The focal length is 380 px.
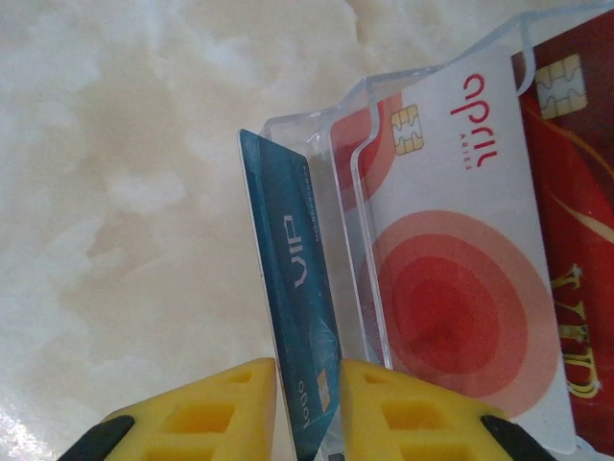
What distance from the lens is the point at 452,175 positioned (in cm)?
8.8

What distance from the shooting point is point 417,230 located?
0.10 meters

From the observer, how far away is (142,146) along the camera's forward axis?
0.441ft

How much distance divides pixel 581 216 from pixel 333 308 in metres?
0.08

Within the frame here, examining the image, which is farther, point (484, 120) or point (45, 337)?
point (45, 337)

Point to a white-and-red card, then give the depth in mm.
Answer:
(451, 269), 92 mm

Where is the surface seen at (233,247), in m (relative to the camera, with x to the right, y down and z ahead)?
(-0.027, 0.005, 0.138)

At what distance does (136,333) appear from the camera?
0.13 m

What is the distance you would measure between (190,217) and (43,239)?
1.99 inches

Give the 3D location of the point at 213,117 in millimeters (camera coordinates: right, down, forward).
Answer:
(-34, -43, 138)

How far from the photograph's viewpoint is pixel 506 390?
0.09 m

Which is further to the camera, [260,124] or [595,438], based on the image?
[260,124]

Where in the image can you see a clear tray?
(345, 125)

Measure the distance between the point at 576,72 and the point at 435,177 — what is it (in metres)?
0.03

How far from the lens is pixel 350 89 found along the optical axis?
143mm

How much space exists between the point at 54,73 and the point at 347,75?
10.5 centimetres

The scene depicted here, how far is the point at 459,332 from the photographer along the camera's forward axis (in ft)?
0.30

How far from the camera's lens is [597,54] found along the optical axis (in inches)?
2.81

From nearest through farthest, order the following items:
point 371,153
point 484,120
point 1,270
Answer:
1. point 484,120
2. point 371,153
3. point 1,270

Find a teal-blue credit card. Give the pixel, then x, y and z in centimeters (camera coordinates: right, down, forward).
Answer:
(297,278), at (-0.3, 1.3, 11.0)

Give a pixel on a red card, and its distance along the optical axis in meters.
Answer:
[567,191], 0.078 meters
